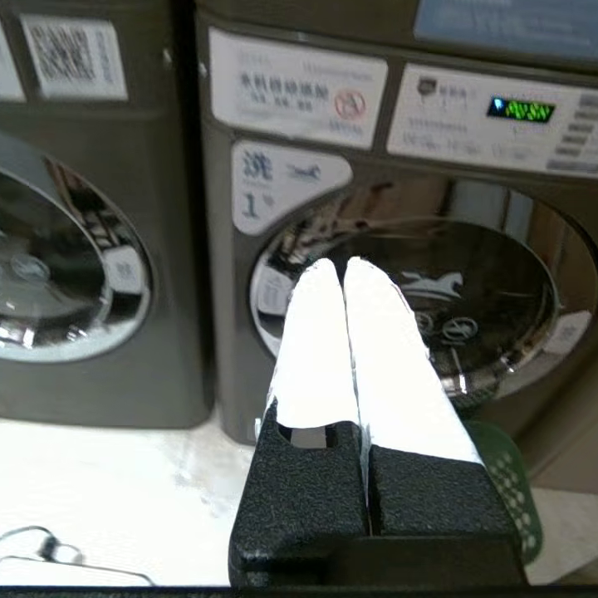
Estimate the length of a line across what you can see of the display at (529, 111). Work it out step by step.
True size ≈ 6.5 cm
Edge pixels: (489, 106), (552, 114)
Size in pixels = √((552 - 489)² + (114 - 106)²) = 64 px
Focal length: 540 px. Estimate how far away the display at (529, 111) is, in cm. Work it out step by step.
Depth = focal length × true size / size in pixels = 540 × 6.5 / 64 = 54.8 cm
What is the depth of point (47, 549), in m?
1.116
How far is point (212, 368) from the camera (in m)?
1.152
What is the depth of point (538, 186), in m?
0.626
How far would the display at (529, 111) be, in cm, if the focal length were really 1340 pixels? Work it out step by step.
Depth = focal length × true size / size in pixels = 1340 × 6.5 / 64 = 136.1 cm
